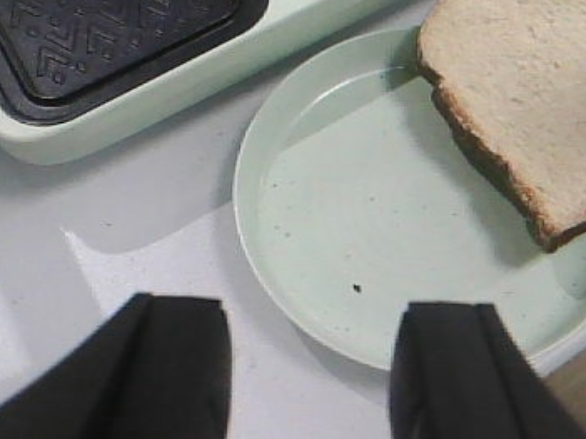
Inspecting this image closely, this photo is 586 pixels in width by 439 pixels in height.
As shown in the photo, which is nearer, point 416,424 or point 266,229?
point 416,424

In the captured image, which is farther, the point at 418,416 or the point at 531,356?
the point at 531,356

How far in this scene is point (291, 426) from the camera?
1.177 feet

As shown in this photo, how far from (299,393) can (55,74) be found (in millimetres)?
184

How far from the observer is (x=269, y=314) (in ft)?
1.251

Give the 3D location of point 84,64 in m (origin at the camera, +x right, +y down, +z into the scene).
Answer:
(-0.098, -0.073, 0.385)

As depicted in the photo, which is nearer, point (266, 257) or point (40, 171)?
point (266, 257)

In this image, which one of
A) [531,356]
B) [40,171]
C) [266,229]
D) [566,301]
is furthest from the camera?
[40,171]

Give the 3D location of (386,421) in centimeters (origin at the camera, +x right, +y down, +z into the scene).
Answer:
(4.0, 8.6, 35.6)

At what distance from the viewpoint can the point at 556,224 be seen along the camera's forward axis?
0.344 meters

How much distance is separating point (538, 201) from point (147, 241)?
0.607 ft

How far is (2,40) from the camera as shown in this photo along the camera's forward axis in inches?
15.43

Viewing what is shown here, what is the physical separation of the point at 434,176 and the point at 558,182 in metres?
0.067

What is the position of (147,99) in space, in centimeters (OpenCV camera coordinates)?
(-6.7, -5.6, 37.7)

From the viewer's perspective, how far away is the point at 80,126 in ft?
1.207

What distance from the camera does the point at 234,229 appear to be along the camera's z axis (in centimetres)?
40.2

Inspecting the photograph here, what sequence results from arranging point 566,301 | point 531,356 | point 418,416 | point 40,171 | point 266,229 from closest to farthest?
point 418,416 → point 531,356 → point 566,301 → point 266,229 → point 40,171

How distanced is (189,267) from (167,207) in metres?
0.035

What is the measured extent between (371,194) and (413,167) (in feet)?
0.084

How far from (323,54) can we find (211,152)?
0.252 ft

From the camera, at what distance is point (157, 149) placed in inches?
16.74

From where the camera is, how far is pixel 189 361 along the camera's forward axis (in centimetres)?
10.0

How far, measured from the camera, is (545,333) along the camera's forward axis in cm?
36.0
